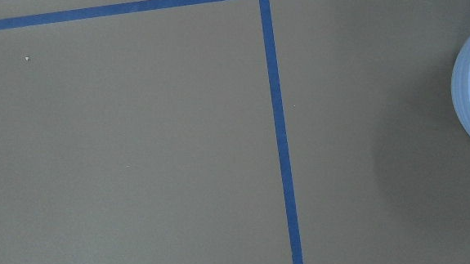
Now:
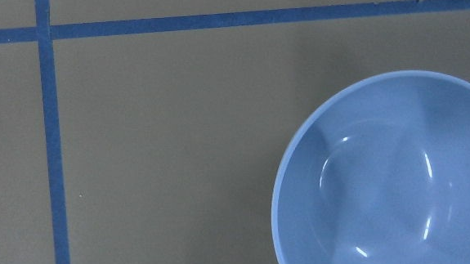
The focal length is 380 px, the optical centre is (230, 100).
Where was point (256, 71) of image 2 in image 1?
[417, 9]
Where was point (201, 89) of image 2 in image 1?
[377, 24]
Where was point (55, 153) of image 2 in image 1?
[274, 75]
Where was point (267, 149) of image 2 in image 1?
[428, 66]
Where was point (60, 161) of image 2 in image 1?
[277, 81]
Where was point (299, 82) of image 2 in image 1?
[449, 16]
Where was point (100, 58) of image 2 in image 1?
[304, 6]
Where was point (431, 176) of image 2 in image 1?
out of view
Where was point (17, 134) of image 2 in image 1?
[247, 63]
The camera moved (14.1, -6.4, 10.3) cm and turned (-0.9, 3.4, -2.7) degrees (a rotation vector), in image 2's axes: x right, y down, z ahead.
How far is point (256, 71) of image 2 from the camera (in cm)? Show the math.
Same point in image 1: (417, 9)
Lens distortion: small
With the camera's turn undone = (417, 9) rotated by (0.9, -3.4, 2.7) degrees = (394, 13)
Disparity in x = 394 - 256 = 138 px
Pixels from centre = 394 - 230 = 164 px
Depth = (focal length * move right - pixels from centre * move ahead) / disparity = (380 * 14.1 - 164 * 10.3) / 138 = (5358 - 1689.2) / 138 = 3668.8 / 138 = 26.6 cm
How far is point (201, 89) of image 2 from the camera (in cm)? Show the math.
Same point in image 1: (377, 24)
Lens distortion: small
With the camera's turn undone = (377, 24) rotated by (0.9, -3.4, 2.7) degrees = (356, 26)
Disparity in x = 356 - 201 = 155 px
Pixels from centre = 356 - 230 = 126 px
Depth = (focal length * move right - pixels from centre * move ahead) / disparity = (380 * 14.1 - 126 * 10.3) / 155 = (5358 - 1297.8) / 155 = 4060.2 / 155 = 26.2 cm
